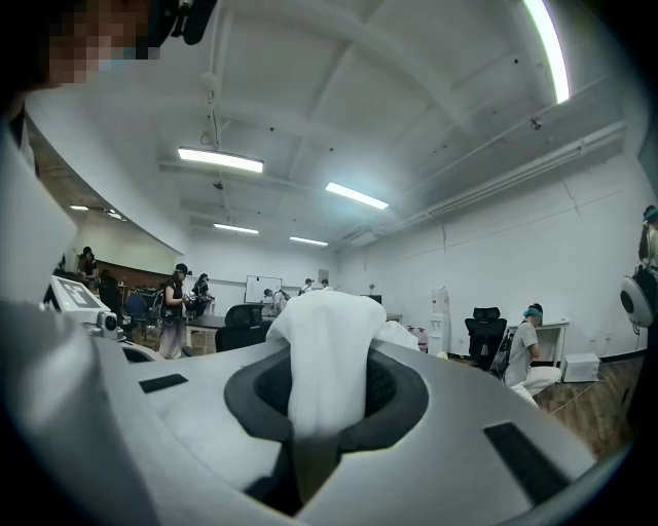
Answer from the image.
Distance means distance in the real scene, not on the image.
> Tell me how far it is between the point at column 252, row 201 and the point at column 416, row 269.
Around 4.56 m.
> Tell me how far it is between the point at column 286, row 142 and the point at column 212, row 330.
Around 3.23 m.
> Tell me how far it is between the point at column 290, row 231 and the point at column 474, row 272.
Around 5.34 m.
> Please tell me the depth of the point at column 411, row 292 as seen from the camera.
Around 3.41 m.
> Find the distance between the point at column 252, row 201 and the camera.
Around 3.86 m.
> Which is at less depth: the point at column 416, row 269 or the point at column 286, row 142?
The point at column 286, row 142.
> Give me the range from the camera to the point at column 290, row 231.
Around 5.48 m.
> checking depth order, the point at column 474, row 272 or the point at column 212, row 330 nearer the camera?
The point at column 212, row 330.
